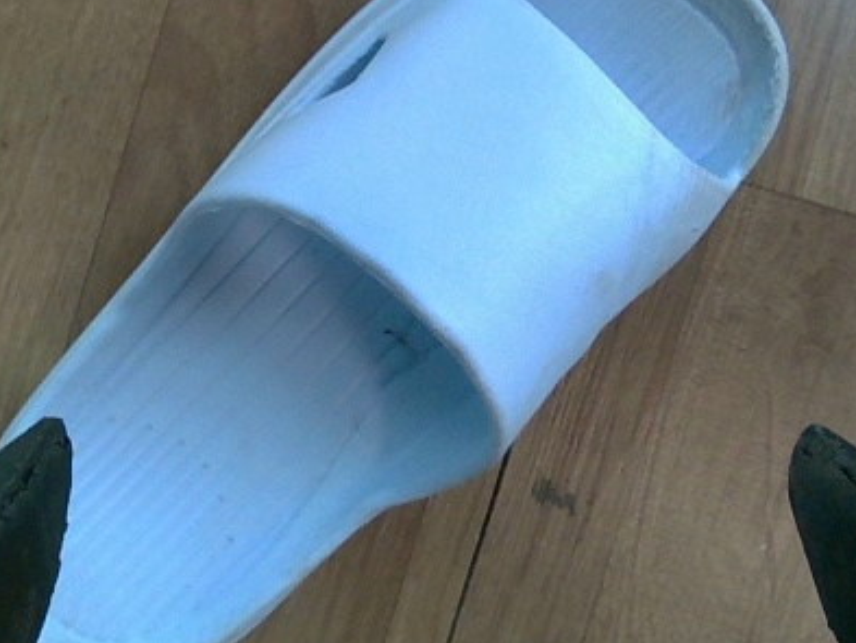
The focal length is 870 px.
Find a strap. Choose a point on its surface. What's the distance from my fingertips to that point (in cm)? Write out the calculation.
Where the fingertips would meet: pixel (428, 449), depth ≈ 10.0 cm
Strap: pixel (469, 158), depth ≈ 18.6 cm
Ahead = object depth - fingertip depth = 18.6 - 10.0 = 8.6 cm
Right of the fingertips ≈ 1.6 cm
Down from the fingertips ≈ -4.3 cm
Total distance = √(ahead² + right² + down²) = √(8.6² + 1.6² + (-4.3)²) = 9.7 cm
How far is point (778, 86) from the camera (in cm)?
21.5
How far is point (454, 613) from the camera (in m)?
0.240
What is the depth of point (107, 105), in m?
0.237
